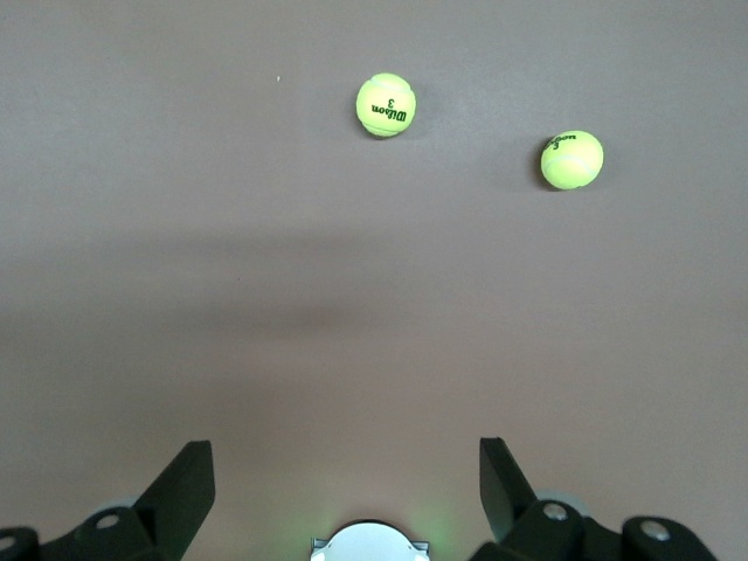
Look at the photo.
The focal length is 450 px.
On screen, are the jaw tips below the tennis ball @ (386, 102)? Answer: Yes.
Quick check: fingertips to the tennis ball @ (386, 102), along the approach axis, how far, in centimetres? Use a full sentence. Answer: To be level with the tennis ball @ (386, 102), the gripper must still advance 36 centimetres.
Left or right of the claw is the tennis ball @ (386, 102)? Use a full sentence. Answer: Relative to the gripper, the tennis ball @ (386, 102) is on the right.
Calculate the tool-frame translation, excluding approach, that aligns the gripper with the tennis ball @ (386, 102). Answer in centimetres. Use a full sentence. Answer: The in-plane displacement from the gripper axis to the tennis ball @ (386, 102) amounts to 2 centimetres to the right and 22 centimetres up.
